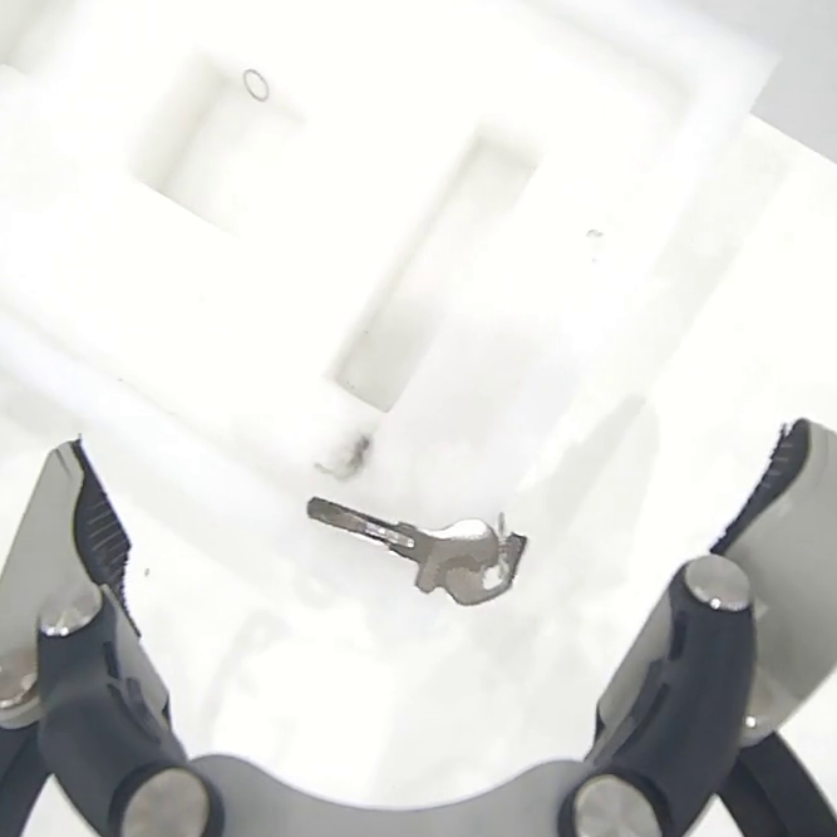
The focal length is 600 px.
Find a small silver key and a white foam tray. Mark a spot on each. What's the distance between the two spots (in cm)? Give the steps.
Small silver key: pixel (468, 559), depth ≈ 17.3 cm
White foam tray: pixel (285, 154), depth ≈ 20.5 cm
Offset in the image plane ≈ 14.3 cm
Depth offset = 20.5 - 17.3 = 3.2 cm
Total distance = √(offset in the image plane² + depth offset²) = √(14.3² + 3.2²) = 14.7 cm
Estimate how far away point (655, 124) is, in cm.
17.7
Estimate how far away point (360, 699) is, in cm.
22.6
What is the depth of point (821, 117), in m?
0.752
